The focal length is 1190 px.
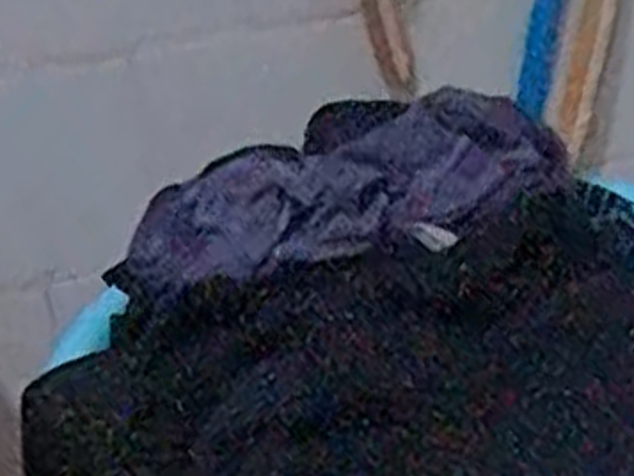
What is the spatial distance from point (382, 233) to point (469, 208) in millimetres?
53

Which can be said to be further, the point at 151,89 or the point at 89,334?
the point at 151,89

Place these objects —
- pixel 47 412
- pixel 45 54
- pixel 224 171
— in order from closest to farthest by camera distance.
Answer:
pixel 47 412, pixel 224 171, pixel 45 54

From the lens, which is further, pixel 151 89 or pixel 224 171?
pixel 151 89

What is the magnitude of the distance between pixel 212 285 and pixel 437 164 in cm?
13.7

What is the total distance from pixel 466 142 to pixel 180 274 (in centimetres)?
16.9

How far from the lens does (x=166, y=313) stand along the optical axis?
51.4 centimetres

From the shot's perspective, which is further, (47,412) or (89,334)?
(89,334)

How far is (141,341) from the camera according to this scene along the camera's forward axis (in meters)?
0.52

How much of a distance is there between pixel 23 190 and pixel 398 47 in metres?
0.25

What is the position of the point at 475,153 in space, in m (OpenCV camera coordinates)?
(0.079, -0.042, 0.592)

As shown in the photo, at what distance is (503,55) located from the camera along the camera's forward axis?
74.5 cm

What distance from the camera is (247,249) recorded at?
20.25 inches

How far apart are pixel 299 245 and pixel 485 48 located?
0.27m

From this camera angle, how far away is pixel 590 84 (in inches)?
28.27

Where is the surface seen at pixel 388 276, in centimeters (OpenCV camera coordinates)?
(3.3, 1.7, 54.6)

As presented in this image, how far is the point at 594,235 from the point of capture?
1.986ft

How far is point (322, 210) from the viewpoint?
1.753 ft

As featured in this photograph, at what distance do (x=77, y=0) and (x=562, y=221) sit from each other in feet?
0.93

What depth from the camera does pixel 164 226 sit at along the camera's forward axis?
0.56 m

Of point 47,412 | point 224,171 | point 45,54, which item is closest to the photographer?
point 47,412

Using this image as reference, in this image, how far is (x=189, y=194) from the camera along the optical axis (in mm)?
554

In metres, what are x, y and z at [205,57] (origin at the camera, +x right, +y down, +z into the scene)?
(-0.068, -0.109, 0.720)
